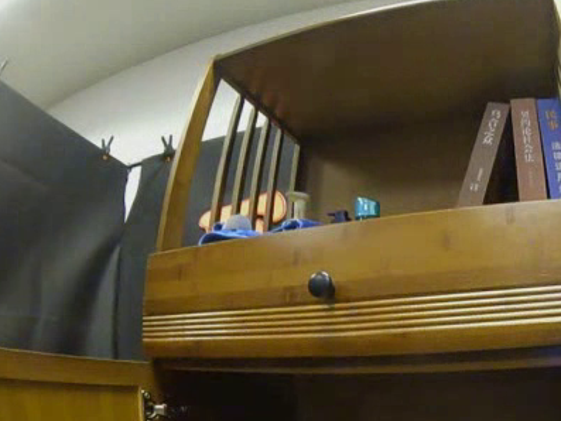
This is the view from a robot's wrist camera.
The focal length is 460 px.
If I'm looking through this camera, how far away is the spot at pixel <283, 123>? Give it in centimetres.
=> about 105.0 centimetres
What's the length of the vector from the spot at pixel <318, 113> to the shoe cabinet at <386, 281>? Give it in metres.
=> about 0.665 metres
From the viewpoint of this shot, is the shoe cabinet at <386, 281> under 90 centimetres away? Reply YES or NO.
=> YES
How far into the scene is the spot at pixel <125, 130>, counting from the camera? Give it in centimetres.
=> about 282.7 centimetres
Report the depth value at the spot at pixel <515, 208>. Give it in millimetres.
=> about 385 millimetres
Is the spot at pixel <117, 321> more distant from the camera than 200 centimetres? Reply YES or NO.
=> NO
